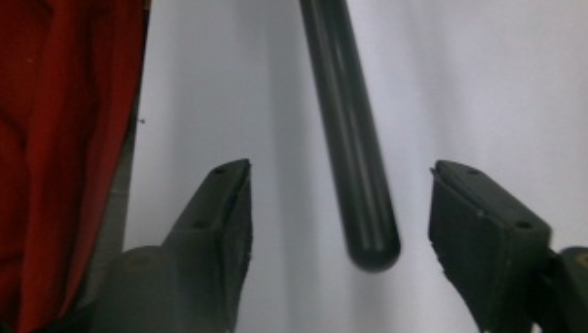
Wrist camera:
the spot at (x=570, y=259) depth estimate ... 6.2 cm
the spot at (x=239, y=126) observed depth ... 16.6 cm
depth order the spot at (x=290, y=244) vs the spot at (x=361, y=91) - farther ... The spot at (x=290, y=244)
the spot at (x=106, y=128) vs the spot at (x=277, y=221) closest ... The spot at (x=277, y=221)
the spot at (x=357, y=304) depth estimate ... 15.2 cm
